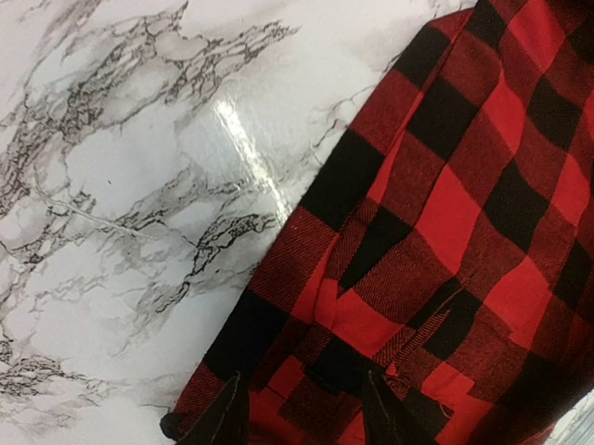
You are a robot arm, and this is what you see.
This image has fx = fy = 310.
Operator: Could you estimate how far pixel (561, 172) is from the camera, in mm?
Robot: 142 mm.
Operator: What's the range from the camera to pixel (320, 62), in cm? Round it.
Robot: 13 cm or so.
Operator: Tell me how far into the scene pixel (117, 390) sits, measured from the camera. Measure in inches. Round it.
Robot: About 5 in.
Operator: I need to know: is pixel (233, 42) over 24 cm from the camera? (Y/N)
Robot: N
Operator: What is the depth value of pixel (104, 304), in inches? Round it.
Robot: Close to 5 in.
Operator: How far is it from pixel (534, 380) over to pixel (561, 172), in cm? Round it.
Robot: roughly 13 cm
